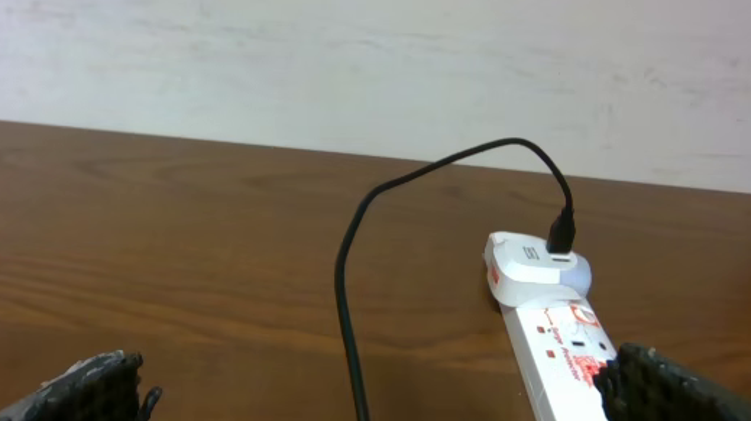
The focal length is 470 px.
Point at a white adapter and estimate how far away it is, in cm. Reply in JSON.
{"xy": [537, 279], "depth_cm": 33.6}
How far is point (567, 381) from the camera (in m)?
0.289
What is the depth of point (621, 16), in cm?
52.9
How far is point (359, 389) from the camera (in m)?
0.300
